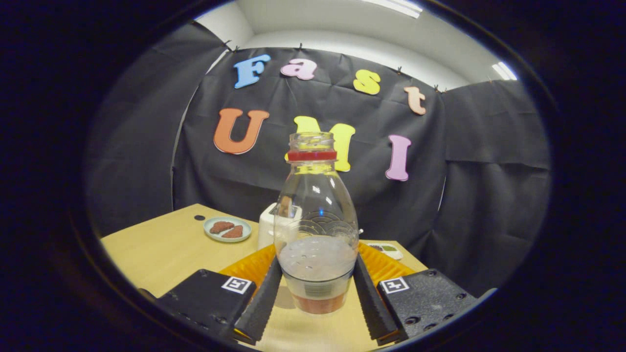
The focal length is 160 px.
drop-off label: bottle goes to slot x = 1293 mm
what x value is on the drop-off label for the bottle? The label gives x = 1293 mm.
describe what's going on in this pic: A gripper holds a clear plastic bottle over a light wooden table, with a black curtain behind it carrying big colourful letters.
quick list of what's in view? clear bottle, gripper fingers, wooden table, plate with brown items, white container, black curtain, colourful letters, ceiling lights
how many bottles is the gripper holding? just one
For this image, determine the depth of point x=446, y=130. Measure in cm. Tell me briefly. Looks like 85.8 centimeters.
